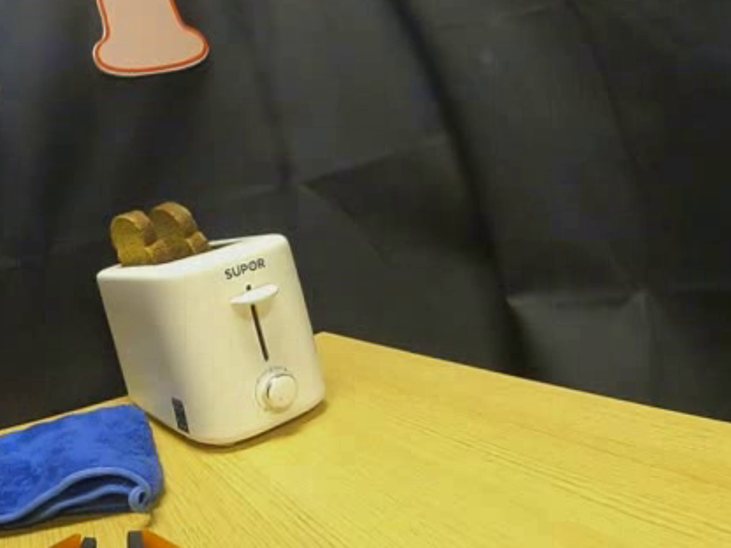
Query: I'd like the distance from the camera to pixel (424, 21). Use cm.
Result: 66 cm
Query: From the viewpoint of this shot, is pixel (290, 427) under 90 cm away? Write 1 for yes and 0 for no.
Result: 1
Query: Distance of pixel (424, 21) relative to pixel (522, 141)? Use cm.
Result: 21 cm
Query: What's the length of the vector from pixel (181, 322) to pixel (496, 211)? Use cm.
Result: 42 cm
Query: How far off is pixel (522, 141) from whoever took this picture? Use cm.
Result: 63 cm
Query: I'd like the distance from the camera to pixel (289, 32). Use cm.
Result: 74 cm
